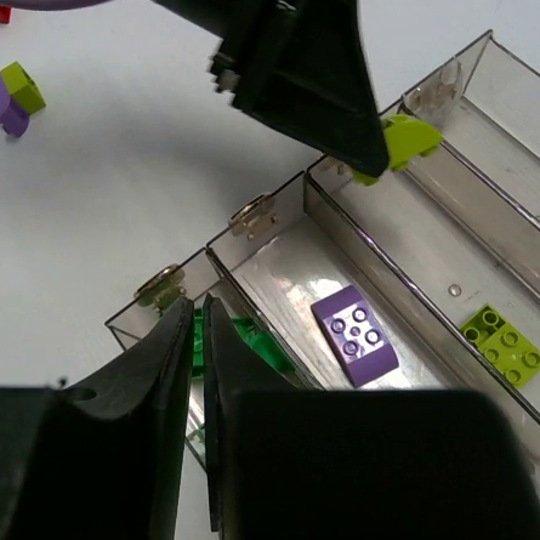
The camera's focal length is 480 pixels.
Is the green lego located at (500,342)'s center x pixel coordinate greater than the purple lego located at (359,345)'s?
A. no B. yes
B.
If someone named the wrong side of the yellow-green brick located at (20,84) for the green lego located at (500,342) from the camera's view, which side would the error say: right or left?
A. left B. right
A.
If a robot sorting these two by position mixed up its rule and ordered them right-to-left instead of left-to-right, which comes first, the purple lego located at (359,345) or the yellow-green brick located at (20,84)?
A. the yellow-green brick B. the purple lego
B.
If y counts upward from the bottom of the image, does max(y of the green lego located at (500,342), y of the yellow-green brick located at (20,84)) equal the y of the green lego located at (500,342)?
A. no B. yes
A.
